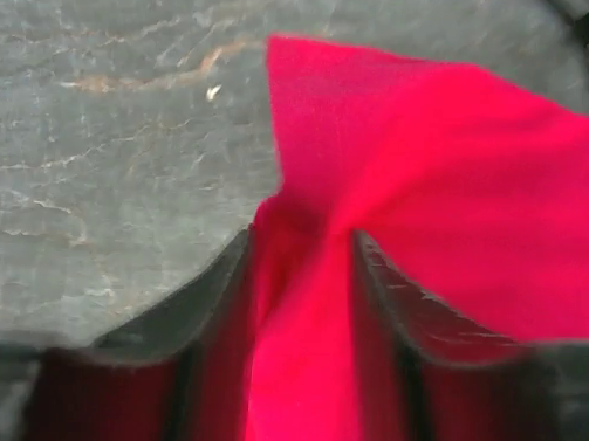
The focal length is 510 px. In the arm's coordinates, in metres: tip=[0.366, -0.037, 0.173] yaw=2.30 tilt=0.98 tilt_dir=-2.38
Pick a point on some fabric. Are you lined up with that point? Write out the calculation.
Fabric: at (580, 232)
Spot straight below the gripper: (319, 236)
Gap right in the image ≈ 0.142 m
Gap up in the image ≈ 0.002 m
Image right, in the arm's axes = (cos(yaw), sin(yaw)) = (cos(2.30), sin(2.30)) = (-0.666, 0.746)
Image up, in the arm's axes = (-sin(yaw), cos(yaw)) = (-0.746, -0.666)
Move = gap right × image right + gap up × image up = 0.142 × (-0.666, 0.746) + 0.002 × (-0.746, -0.666) = (-0.096, 0.105) m
New position = tip + move = (0.366, -0.037) + (-0.096, 0.105) = (0.270, 0.068) m
Distance to move = √((-0.096)² + 0.105²) = 0.142 m
Lined up (within 0.02 m)? 0.142 ≥ 0.02, so no
